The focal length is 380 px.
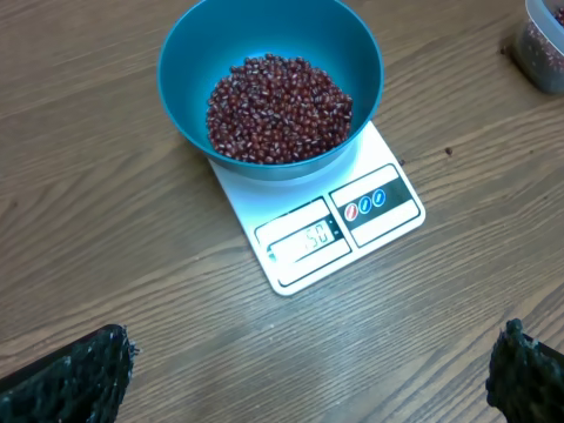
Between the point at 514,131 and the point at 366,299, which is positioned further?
the point at 514,131

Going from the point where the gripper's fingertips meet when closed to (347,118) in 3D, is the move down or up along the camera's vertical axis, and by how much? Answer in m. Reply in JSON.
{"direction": "up", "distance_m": 0.114}

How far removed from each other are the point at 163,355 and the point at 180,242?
0.308ft

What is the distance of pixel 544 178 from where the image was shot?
0.358m

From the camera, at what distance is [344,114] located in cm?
32.5

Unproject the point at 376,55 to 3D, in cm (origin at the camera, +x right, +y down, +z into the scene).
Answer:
(7.3, -12.0, 28.7)

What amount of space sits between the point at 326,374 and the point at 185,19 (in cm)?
30.0

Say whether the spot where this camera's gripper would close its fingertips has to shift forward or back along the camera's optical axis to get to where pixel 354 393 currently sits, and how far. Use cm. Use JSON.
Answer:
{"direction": "forward", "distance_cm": 20.6}

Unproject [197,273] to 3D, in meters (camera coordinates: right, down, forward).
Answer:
(-0.072, 0.053, 0.338)

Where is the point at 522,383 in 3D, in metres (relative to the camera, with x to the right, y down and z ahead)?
(0.054, 0.039, 0.081)

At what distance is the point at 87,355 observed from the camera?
0.272ft

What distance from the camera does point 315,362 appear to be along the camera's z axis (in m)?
0.310

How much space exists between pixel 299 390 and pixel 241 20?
0.312 metres

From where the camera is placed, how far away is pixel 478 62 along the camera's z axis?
0.407 m

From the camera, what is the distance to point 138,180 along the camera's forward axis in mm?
370

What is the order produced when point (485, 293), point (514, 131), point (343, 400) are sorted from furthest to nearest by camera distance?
point (514, 131) > point (485, 293) > point (343, 400)

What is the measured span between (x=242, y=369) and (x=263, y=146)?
181mm

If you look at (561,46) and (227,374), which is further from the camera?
(561,46)

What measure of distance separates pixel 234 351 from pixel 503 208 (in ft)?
0.916

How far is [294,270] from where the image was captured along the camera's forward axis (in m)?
0.319

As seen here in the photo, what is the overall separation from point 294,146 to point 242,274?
0.119m

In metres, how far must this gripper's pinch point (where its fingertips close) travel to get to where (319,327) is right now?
0.234

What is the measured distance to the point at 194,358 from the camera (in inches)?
12.39

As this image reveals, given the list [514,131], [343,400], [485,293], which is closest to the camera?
[343,400]

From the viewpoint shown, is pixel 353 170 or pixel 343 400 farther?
pixel 353 170

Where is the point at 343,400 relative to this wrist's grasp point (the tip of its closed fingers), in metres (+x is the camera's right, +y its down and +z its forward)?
(0.041, 0.116, 0.205)

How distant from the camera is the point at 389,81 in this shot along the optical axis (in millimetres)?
402
